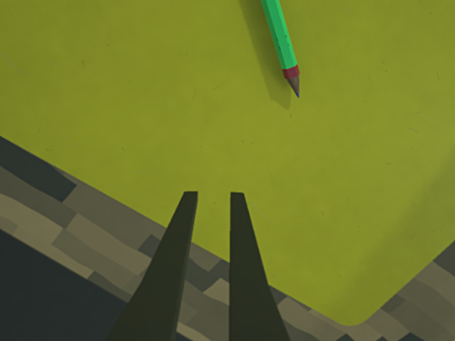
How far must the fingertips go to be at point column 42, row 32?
12.1 centimeters

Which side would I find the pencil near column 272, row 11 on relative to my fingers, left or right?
right

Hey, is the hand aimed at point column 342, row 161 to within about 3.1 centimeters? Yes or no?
no

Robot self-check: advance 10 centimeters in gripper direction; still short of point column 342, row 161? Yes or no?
no

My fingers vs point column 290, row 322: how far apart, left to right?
right by 4.9 centimeters

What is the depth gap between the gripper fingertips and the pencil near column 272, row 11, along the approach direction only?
5.0 centimeters

